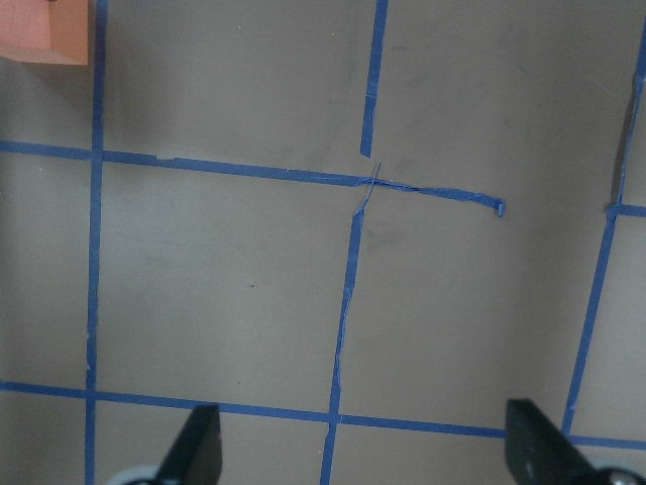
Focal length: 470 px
Approach-axis distance from fingertips to the orange block seen at (41, 30), please. Use cm.
Answer:
Around 21.6 cm.
Please report the up or down distance, in the wrist camera image, between the gripper's pointing line and the orange block seen at (41, 30). Use cm.
Answer:
Up: 20.2 cm.
In image terms, is the orange block seen at (41, 30) left of the end effector? Reply YES or NO.
Answer:
YES.
